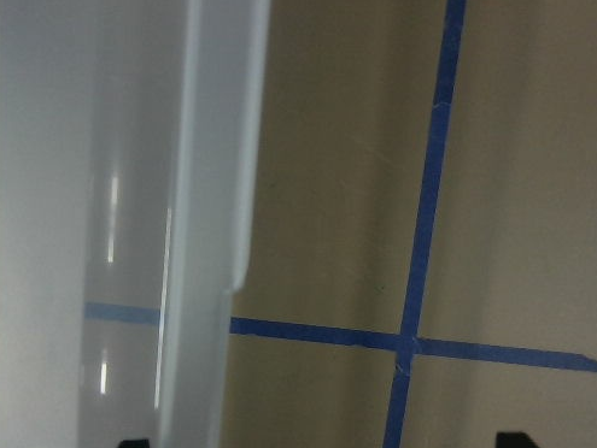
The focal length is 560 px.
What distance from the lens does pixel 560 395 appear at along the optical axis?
32.9cm

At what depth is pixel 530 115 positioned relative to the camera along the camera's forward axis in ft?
1.01

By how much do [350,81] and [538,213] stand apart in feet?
0.42

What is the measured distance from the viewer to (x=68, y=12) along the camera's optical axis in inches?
11.70

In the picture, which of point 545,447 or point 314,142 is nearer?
point 314,142

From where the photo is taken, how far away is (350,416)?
12.96 inches

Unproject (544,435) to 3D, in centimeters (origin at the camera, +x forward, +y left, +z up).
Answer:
(33.2, -14.6, -12.6)

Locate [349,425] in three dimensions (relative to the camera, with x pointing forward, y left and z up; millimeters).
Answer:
(330, -30, -120)

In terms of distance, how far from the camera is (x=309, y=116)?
30.7cm

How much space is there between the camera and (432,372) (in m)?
0.33

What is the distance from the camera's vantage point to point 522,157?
1.021ft

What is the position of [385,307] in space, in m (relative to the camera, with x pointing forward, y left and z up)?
(0.321, -0.050, -0.048)

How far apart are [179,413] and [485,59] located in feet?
0.86

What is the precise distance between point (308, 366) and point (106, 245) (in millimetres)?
135

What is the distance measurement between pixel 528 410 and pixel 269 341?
0.16 metres

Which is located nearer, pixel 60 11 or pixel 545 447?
pixel 60 11

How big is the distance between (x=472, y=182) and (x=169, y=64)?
176 millimetres

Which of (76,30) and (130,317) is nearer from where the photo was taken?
(76,30)

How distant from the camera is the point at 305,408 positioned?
0.33 meters

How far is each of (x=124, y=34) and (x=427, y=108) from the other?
0.17 meters

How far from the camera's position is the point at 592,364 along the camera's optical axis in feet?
1.07
